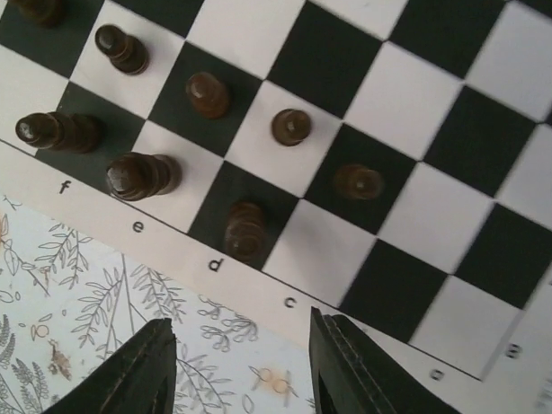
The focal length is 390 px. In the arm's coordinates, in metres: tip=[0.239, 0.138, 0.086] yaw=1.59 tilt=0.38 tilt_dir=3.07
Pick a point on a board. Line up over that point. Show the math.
Board: pixel (452, 79)
Going straight down, the gripper lands at: (248, 268)
Gap right in the image ≈ 0.087 m
Gap up in the image ≈ 0.079 m
Image right, in the arm's axes = (cos(yaw), sin(yaw)) = (cos(1.59), sin(1.59)) = (-0.019, 1.000)
Image up, in the arm's axes = (-sin(yaw), cos(yaw)) = (-1.000, -0.019)
Move = gap right · image right + gap up · image up = 0.087 · (-0.019, 1.000) + 0.079 · (-1.000, -0.019) = (-0.081, 0.085) m
Target = tip + move = (0.239, 0.138) + (-0.081, 0.085) = (0.158, 0.223) m
Length of the move = √((-0.081)² + 0.085²) = 0.117 m
Already lined up (within 0.02 m)? 0.117 ≥ 0.02, so no
